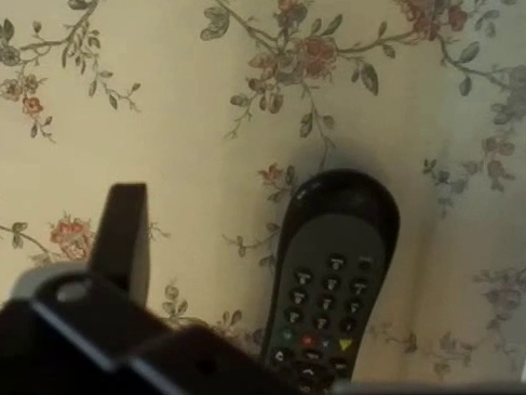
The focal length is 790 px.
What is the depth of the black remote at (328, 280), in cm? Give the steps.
Physical size ≈ 4.6 cm
Edges: (276, 263), (376, 297)
Apparent size = sqrt((376 - 276)^2 + (297 - 263)^2) = 106 px
Distance = focal length * physical size / apparent size = 790 * 4.6 / 106 = 34.3 cm
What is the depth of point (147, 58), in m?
0.354
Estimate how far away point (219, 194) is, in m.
0.373
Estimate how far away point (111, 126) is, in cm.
36.5
